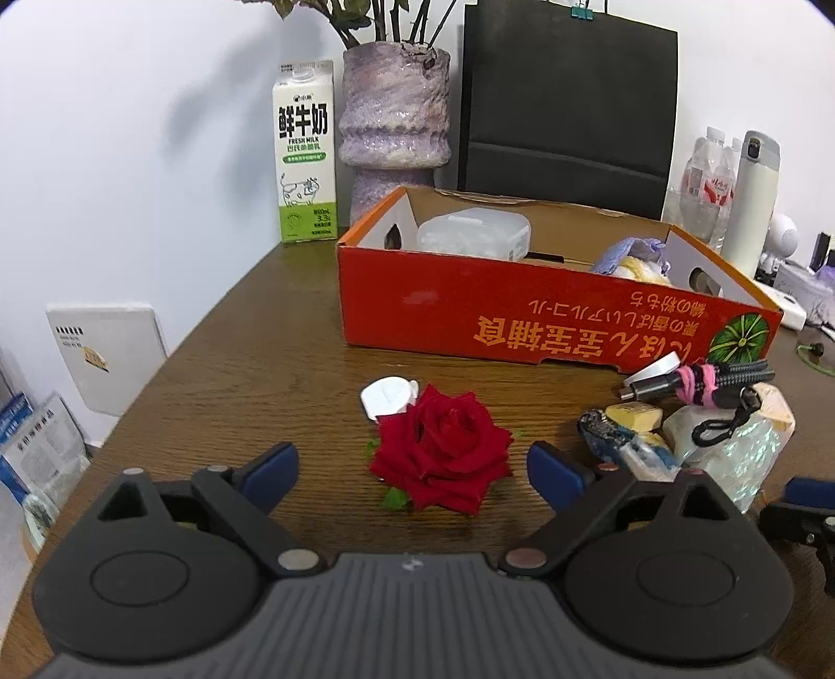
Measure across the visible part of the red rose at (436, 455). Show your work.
Physical size ~ 5.0 cm
Opposite edges: (405, 492), (481, 403)
Apparent size = sqrt((481 - 405)**2 + (492 - 403)**2) = 117 px
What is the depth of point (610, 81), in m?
0.330
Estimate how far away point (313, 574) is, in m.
0.055
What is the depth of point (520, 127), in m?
0.375
